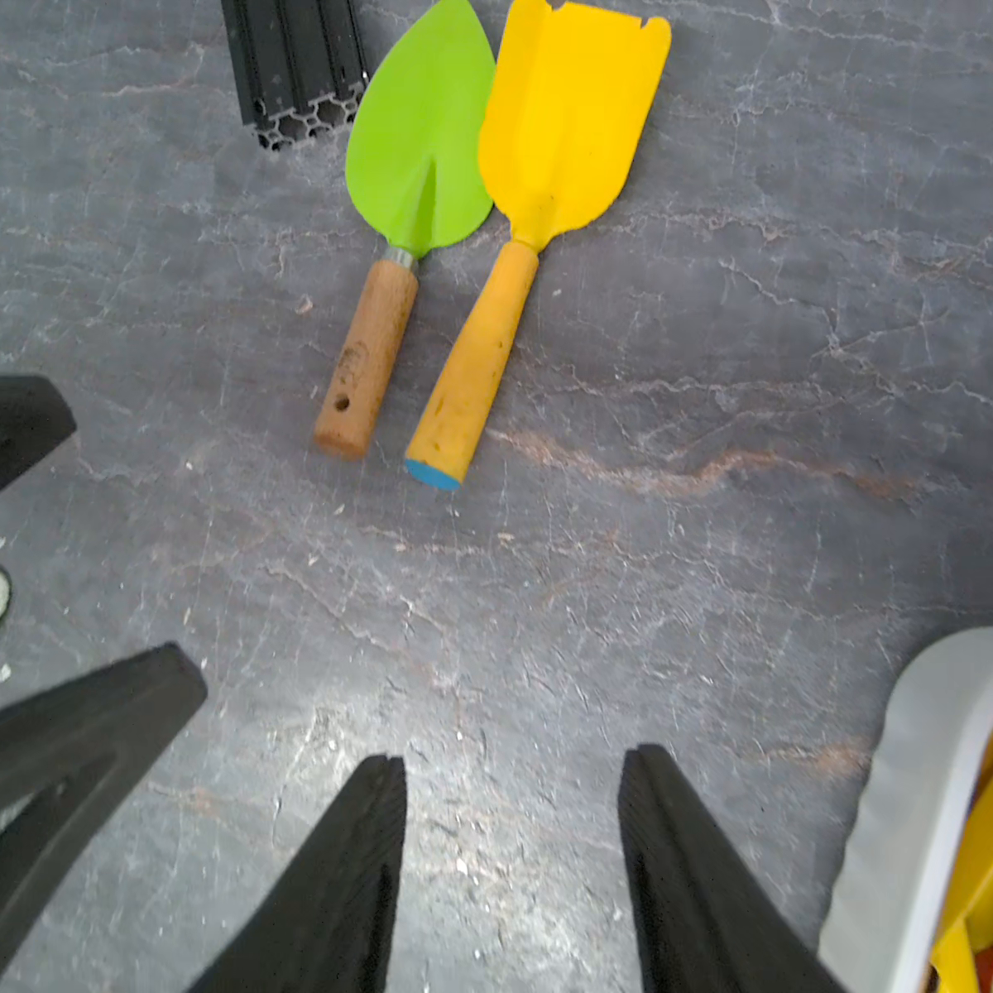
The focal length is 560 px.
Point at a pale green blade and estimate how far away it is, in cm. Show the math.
Position in the image: (417, 188)
Opposite edges: (352, 127), (479, 129)
Size in the image = √((479 - 352)² + (129 - 127)²) = 127 px
Physical size ≈ 5.8 cm
Depth = focal length · physical size / size in the image = 560 · 5.8 / 127 = 25.6 cm
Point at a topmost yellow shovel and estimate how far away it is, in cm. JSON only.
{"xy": [582, 59], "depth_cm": 24.2}
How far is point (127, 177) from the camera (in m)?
0.291
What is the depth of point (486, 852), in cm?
23.0
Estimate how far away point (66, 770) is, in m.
0.090
